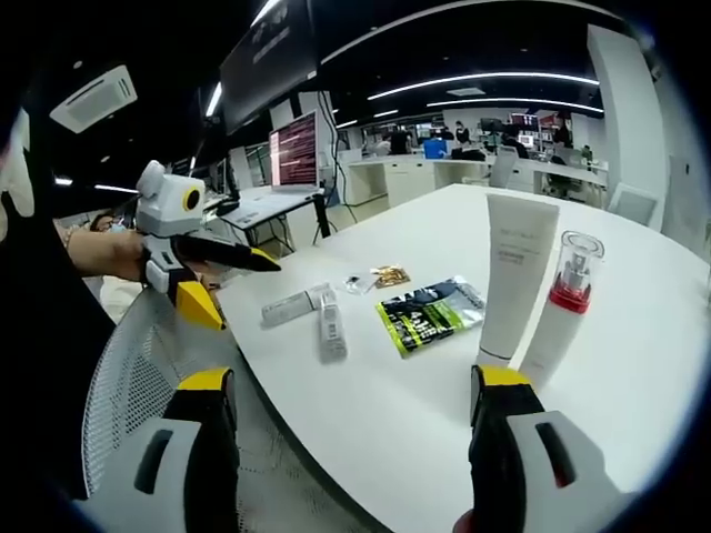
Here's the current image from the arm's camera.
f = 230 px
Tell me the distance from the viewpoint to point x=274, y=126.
415.3 centimeters.

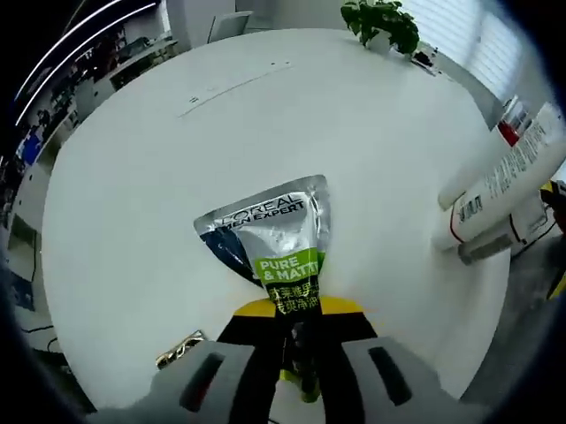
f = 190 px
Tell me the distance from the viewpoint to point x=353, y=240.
14.6 centimeters.

